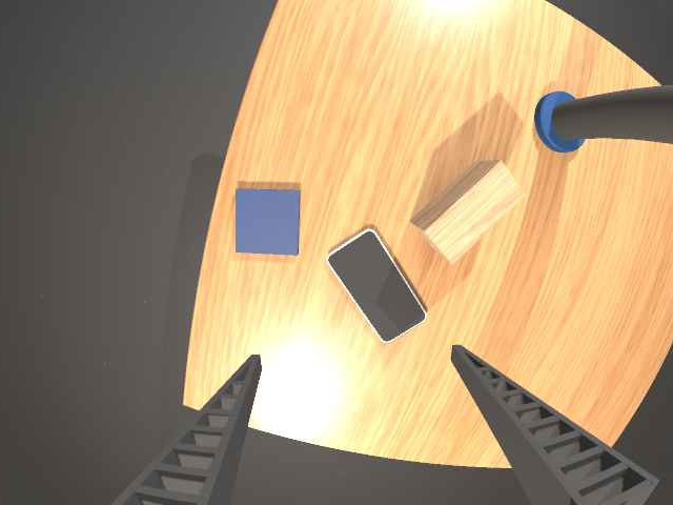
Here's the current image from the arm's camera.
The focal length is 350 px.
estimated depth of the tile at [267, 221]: 0.440 meters.
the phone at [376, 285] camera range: 0.459 meters.
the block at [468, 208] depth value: 0.362 meters.
